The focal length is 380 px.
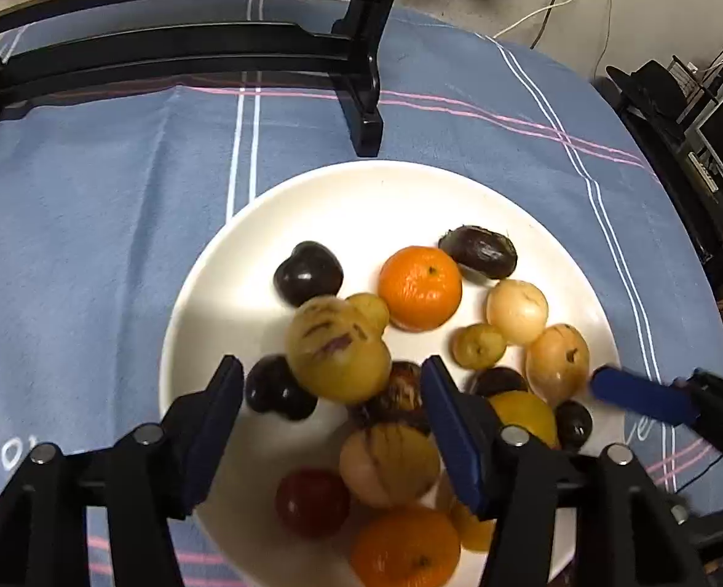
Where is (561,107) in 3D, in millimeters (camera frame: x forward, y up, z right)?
(360, 211, 241)

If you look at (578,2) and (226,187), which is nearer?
(226,187)

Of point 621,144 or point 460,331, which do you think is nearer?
point 460,331

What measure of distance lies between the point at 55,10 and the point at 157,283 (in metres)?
0.215

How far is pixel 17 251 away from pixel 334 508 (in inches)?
8.91

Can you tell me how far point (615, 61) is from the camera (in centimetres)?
87.6

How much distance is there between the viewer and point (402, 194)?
223 mm

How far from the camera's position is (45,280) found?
0.519 feet

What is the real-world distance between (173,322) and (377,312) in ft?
0.305

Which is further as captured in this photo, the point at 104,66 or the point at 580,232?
the point at 580,232

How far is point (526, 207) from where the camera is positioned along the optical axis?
0.897ft

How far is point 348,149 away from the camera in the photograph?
0.265 metres

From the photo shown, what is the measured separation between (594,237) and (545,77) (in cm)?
25.5

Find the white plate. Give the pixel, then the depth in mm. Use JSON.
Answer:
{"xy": [231, 305], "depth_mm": 173}

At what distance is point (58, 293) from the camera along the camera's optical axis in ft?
0.519

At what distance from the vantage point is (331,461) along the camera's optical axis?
0.542 ft

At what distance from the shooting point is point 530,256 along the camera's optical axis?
23.3cm

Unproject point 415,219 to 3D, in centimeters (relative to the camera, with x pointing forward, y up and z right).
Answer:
(22.8, 4.5, 3.3)

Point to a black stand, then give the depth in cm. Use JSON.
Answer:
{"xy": [157, 53], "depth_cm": 20.7}
